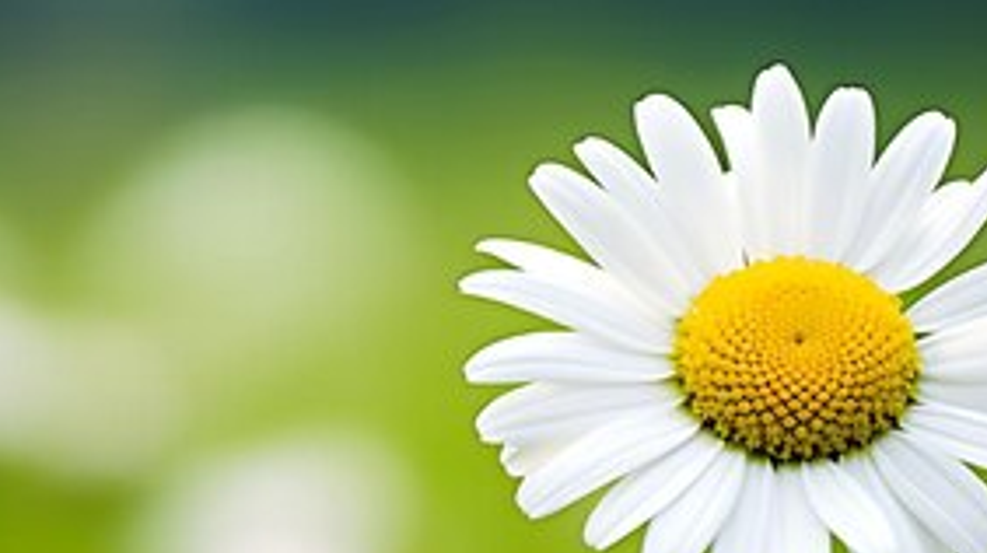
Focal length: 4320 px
[INFO] breadth of the yellow pollen disc: 1.7 centimeters
